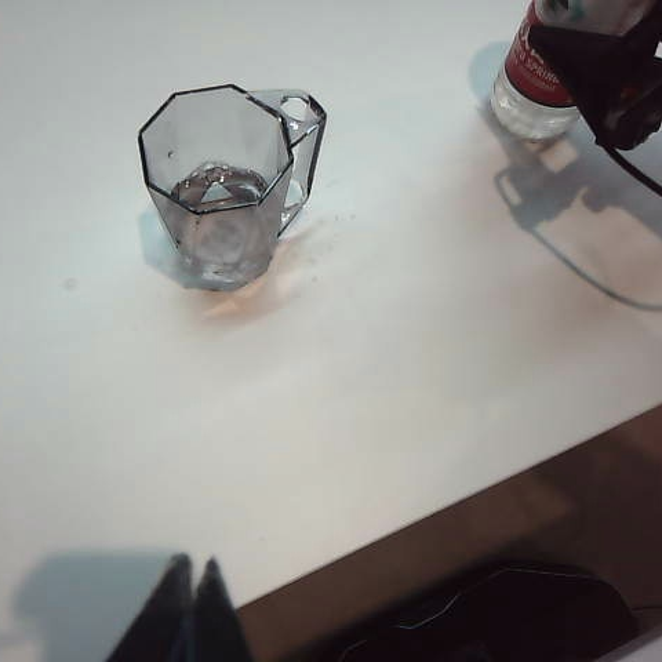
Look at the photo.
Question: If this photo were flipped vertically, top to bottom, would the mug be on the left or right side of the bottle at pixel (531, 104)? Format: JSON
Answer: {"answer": "left"}

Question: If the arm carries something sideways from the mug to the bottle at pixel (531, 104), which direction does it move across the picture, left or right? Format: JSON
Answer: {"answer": "right"}

